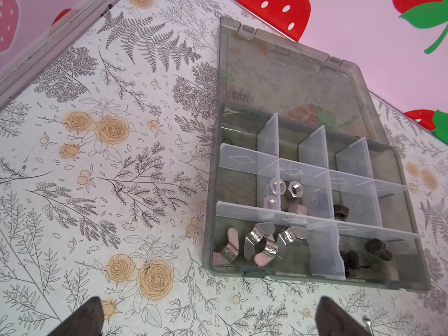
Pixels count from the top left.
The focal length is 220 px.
To center the metal rail near (20, 79) on the tool axis, the gripper moves 24.0 cm to the left and 7.2 cm up.
In the pointing direction, the distance still to close between the jaws and the box near (208, 236) is 12.3 cm.
The remaining forward travel before the fingers are even with the metal rail near (20, 79) is 23.6 cm.
Centering the tool tip on the box near (208, 236) calls for a sideways translation of 0.5 cm to the left.
